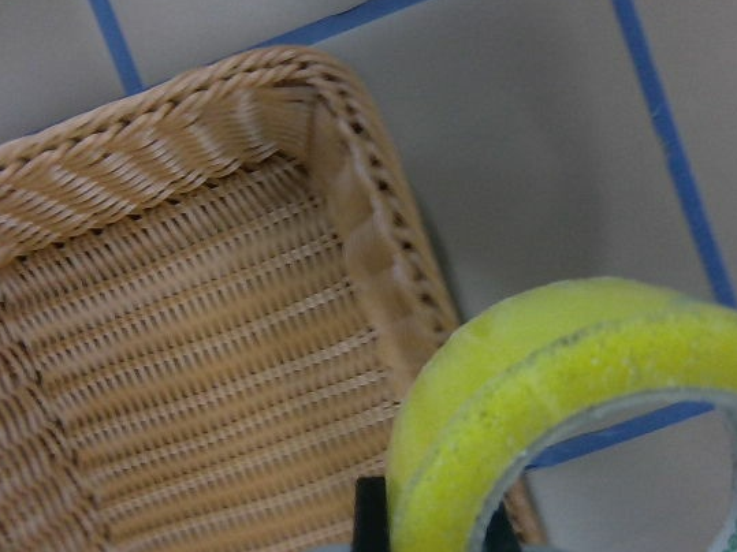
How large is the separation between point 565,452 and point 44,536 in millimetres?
272

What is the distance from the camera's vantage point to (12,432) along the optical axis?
1.051ft

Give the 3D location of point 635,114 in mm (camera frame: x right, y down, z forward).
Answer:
(132, -80, 314)

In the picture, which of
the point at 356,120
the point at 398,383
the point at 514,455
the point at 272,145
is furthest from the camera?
the point at 398,383

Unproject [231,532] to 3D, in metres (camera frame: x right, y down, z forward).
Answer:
(-0.073, 0.138, 0.342)

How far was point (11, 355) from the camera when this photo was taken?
330 millimetres

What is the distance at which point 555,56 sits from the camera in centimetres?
31.2

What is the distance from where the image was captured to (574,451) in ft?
1.13

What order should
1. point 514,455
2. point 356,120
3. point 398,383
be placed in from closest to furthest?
point 514,455
point 356,120
point 398,383

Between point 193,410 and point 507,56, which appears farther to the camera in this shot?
point 193,410

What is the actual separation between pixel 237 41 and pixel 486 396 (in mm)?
258

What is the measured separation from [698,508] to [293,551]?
22.2cm

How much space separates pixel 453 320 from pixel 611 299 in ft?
0.42

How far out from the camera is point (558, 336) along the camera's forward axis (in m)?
0.12

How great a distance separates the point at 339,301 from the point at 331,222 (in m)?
0.04

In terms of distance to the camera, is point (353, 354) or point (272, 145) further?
point (353, 354)

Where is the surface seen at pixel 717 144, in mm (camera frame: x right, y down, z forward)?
(173, -66, 314)

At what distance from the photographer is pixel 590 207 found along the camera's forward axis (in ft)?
1.06

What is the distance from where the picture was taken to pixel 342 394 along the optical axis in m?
0.33

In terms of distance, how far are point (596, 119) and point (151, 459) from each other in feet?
0.95

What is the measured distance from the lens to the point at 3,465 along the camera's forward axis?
0.31 m

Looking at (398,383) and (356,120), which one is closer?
(356,120)

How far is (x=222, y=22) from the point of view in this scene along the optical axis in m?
0.32
